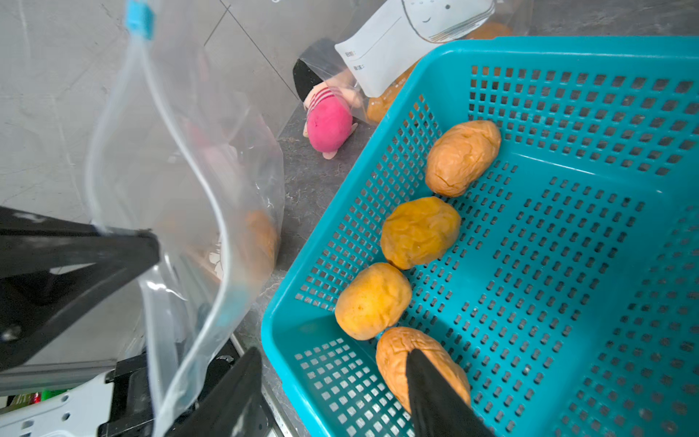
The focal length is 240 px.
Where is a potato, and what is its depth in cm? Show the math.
Position in the image: (419, 231)
Edge pixels: (390, 263), (446, 203)
Size in pixels = sqrt((446 - 390)**2 + (263 - 203)**2) = 82 px
True size ~ 8.4 cm
Distance from the camera = focal length * true size / size in pixels = 240 * 8.4 / 82 = 24.6 cm
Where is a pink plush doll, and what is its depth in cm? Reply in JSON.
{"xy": [328, 125], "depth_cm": 38.1}
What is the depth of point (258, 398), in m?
0.068
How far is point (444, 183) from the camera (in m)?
0.270
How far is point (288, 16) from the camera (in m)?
0.529
